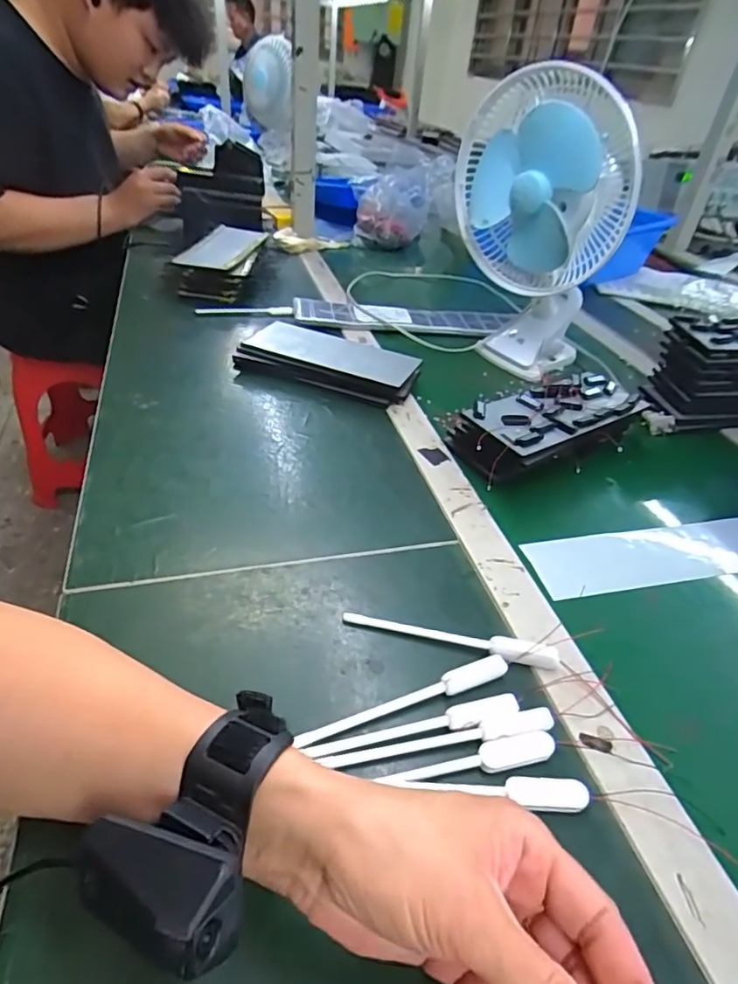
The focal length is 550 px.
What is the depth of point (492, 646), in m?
0.36
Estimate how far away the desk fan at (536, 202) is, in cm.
66.9
